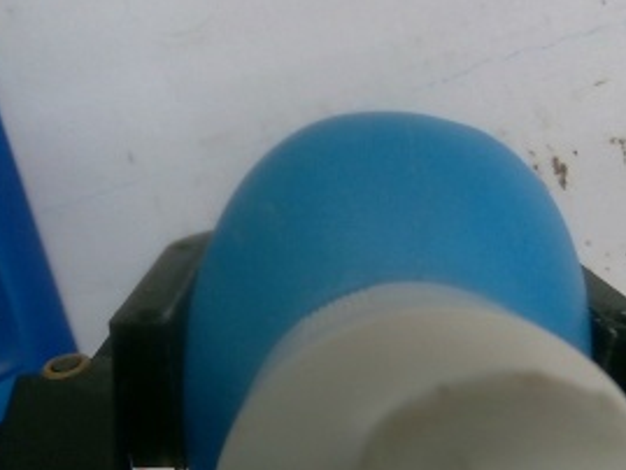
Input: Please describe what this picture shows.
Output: The picture shows a close view from above of a rounded blue object with a white, cap-like top, positioned in front of dark gripper parts over a pale, marked surface, with another blue object partly visible at the left edge.
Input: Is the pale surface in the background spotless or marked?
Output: The pale surface is marked with dark specks and faint lines.
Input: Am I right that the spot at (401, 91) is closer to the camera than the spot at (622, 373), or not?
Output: nope
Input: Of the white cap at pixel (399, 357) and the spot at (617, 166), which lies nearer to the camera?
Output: white cap at pixel (399, 357)
